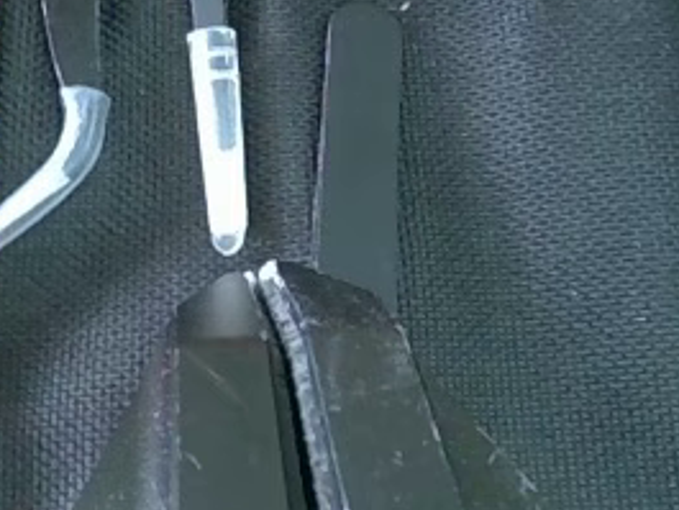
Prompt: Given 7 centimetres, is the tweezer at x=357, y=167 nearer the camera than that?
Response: no

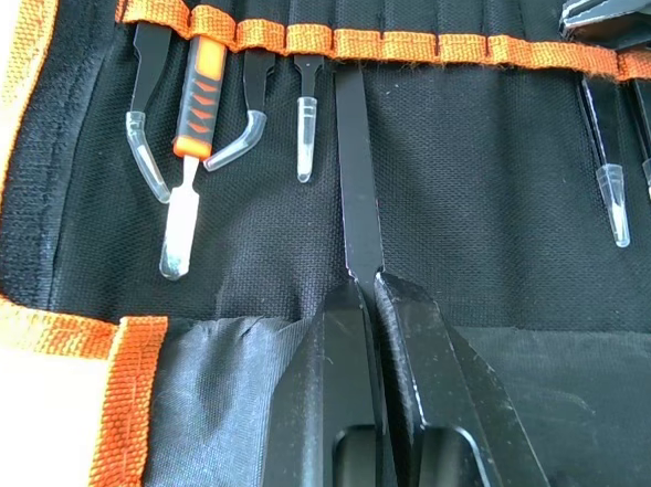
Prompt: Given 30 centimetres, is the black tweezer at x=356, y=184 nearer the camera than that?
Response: yes

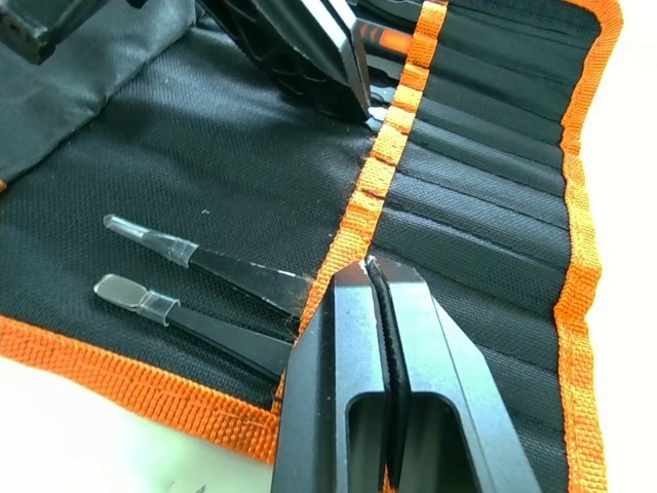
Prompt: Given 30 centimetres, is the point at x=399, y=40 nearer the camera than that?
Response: yes

